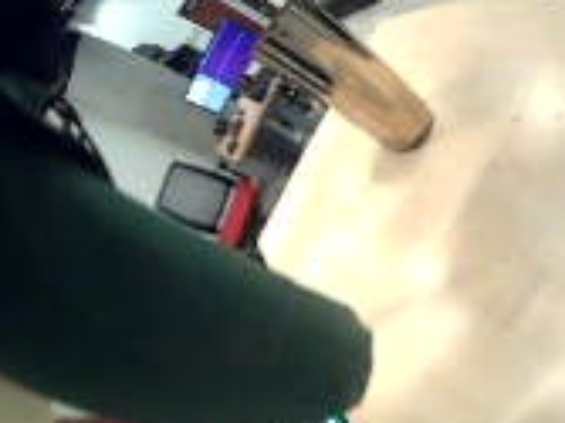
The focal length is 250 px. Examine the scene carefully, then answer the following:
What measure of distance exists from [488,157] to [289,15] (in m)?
0.296

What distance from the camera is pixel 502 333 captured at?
181 mm

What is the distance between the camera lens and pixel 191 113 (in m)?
2.280

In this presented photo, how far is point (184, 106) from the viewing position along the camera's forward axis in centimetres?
222.8

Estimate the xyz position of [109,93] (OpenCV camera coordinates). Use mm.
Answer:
(-1583, -1036, 1936)

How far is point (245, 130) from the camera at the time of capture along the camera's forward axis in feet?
4.675

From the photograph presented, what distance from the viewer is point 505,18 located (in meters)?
0.248

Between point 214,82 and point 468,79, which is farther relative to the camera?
point 214,82

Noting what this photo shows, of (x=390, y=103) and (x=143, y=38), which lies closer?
(x=390, y=103)

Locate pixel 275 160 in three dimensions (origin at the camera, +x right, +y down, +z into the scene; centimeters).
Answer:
(-7.4, -50.7, 252.3)

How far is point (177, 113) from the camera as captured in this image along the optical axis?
2241 millimetres

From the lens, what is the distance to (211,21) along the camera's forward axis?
3180mm

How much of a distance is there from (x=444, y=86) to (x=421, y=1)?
76.43 inches

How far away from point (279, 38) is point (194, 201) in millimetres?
1906

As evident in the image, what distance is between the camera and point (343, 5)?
8.252 feet

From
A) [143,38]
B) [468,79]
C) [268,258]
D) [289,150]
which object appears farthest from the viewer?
[143,38]

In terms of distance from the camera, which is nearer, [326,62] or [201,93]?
[326,62]

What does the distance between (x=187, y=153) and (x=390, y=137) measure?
2.423m

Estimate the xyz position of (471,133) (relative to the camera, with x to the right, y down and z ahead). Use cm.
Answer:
(25.8, -10.9, 28.1)

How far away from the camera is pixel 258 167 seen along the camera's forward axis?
2.524m

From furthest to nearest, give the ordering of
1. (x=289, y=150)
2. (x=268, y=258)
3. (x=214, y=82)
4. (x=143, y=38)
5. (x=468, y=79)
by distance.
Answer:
(x=143, y=38) > (x=289, y=150) > (x=214, y=82) > (x=268, y=258) > (x=468, y=79)

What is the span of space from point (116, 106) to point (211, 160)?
1.056 metres

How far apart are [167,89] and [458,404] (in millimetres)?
2639
